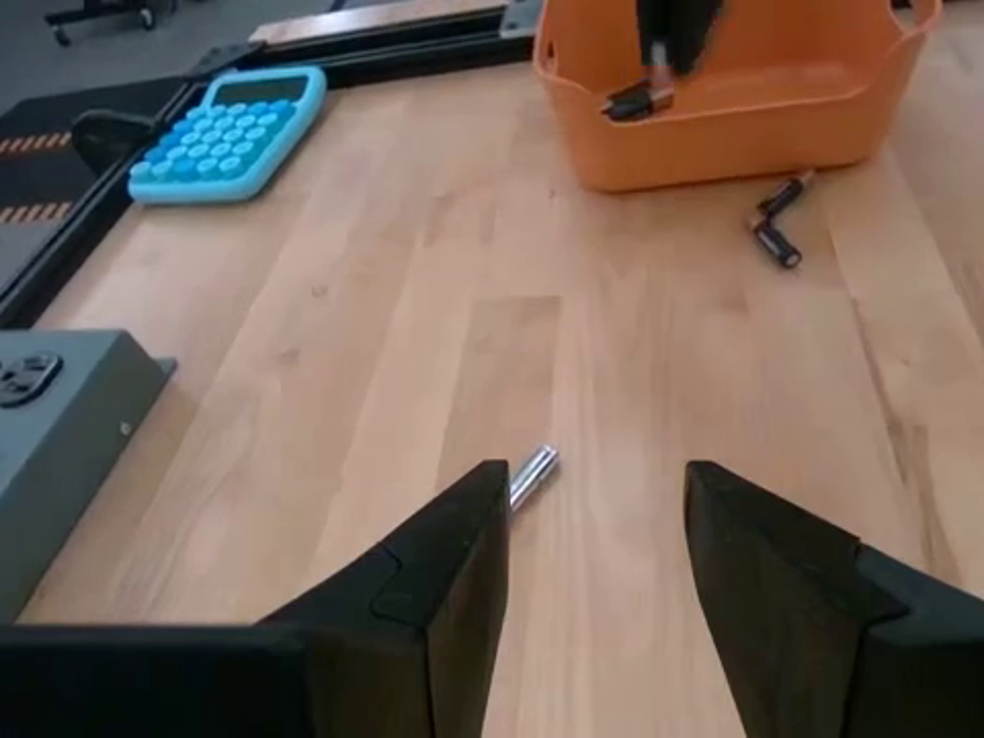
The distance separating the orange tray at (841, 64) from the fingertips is 415 mm.
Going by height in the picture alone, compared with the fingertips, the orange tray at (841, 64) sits higher.
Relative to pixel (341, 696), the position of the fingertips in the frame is higher.
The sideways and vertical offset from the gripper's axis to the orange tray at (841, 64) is 174 mm right and 98 mm up.
